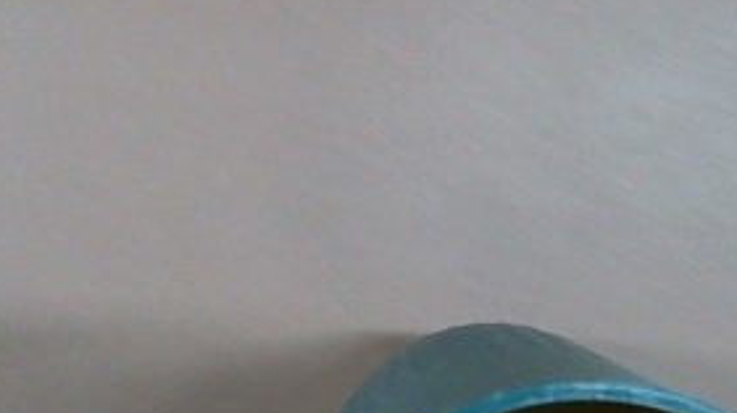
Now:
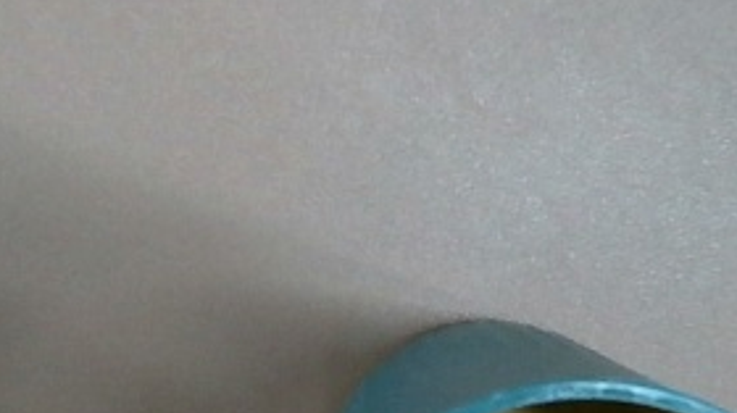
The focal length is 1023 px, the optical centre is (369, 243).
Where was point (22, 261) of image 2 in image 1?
out of view
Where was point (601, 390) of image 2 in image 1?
moved
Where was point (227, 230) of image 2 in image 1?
out of view
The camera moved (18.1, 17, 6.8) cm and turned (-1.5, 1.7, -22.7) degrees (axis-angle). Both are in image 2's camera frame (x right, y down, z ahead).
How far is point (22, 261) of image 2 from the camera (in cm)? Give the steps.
In image 1: out of view, so can't triangulate
Depth ≈ 21.7 cm
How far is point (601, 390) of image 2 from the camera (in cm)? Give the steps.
In image 1: it moved, so can't triangulate
Depth ≈ 13.3 cm
